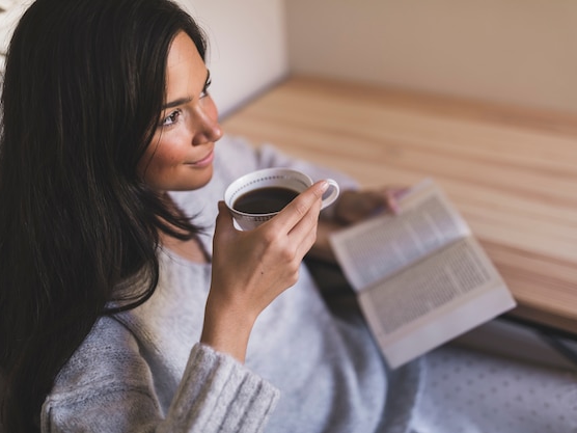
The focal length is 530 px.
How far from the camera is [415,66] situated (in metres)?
1.49

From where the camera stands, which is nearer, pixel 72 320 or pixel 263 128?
pixel 72 320

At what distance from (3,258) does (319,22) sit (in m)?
1.18

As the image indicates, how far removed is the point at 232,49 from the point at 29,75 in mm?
874

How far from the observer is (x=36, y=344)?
638mm

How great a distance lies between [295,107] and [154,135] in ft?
3.00

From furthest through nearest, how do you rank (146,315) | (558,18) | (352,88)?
(352,88) → (558,18) → (146,315)

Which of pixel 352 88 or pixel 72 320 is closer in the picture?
pixel 72 320

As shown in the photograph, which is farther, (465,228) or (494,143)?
(494,143)

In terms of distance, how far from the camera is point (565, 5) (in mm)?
1229

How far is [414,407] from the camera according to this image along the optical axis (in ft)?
3.03

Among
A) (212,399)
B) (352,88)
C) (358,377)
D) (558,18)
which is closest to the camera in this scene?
(212,399)

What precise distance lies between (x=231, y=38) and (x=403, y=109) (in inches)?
19.6

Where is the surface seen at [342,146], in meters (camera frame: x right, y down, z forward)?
(0.14, -0.17, 1.32)

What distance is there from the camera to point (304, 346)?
96 cm

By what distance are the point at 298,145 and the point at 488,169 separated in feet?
1.48

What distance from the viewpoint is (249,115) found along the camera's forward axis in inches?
58.2

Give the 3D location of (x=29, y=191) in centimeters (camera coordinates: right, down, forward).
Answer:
(-31, -3, 62)

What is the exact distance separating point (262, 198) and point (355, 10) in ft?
3.33

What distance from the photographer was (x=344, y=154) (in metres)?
1.29

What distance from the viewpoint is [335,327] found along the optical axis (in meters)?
1.05

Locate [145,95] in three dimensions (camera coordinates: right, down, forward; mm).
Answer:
(-163, -139, 602)

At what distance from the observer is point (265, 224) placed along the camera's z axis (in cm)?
60
